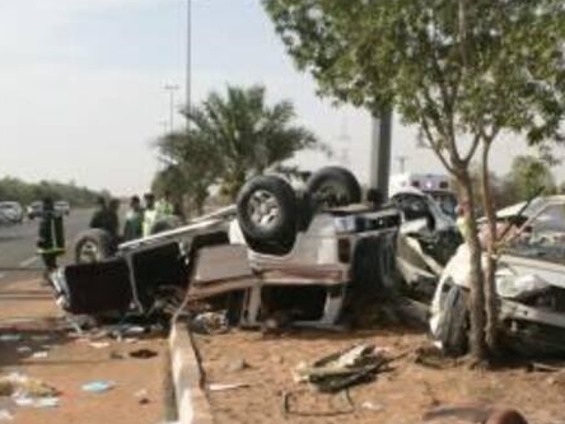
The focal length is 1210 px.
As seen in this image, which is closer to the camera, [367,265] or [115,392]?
[115,392]

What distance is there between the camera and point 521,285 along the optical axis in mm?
9919

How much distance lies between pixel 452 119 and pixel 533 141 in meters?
0.74

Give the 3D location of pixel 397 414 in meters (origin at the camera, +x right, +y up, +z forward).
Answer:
(0.80, -1.41, 8.36)

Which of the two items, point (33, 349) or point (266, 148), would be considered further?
point (266, 148)

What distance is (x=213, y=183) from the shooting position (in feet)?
132

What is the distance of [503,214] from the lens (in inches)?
576

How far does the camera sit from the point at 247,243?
1365cm

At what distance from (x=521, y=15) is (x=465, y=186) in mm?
1457

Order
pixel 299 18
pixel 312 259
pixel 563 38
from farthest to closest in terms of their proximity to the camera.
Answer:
pixel 312 259
pixel 299 18
pixel 563 38

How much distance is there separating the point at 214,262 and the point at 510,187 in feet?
13.3

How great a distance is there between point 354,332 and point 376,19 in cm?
440

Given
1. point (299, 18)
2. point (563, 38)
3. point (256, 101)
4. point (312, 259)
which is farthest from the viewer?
point (256, 101)

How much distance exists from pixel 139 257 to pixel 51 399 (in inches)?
187

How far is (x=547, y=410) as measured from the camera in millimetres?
8298

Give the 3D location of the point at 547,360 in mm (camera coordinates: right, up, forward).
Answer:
(2223, -1248, 10117)

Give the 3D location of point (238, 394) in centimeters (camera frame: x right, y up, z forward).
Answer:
(-34, -141, 931)

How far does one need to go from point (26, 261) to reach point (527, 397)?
23.8 metres

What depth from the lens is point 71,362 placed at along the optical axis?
12170 mm

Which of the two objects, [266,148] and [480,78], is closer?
[480,78]

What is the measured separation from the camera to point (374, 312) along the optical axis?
13.5 meters

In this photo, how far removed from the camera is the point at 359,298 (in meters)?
13.7

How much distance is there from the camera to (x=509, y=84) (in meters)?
9.30
